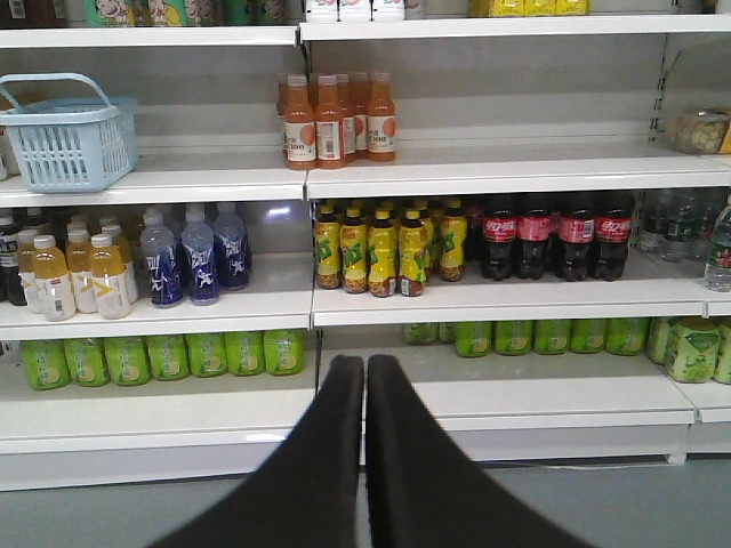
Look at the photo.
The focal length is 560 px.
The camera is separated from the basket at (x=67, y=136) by 104.1 centimeters.
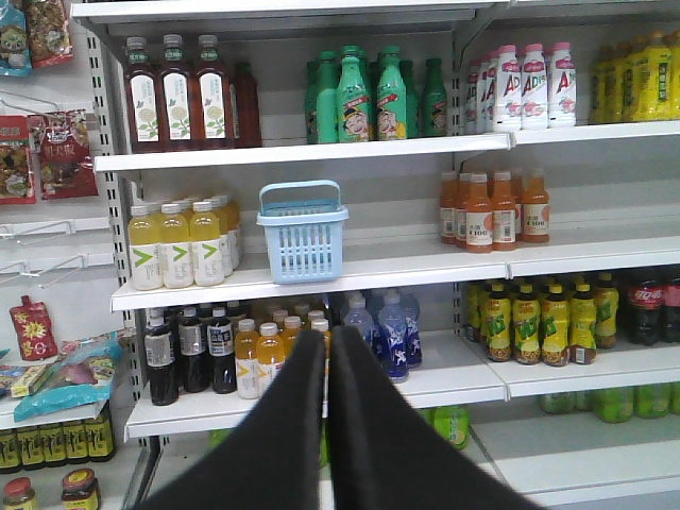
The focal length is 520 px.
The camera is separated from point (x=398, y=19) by 123.8 centimeters.
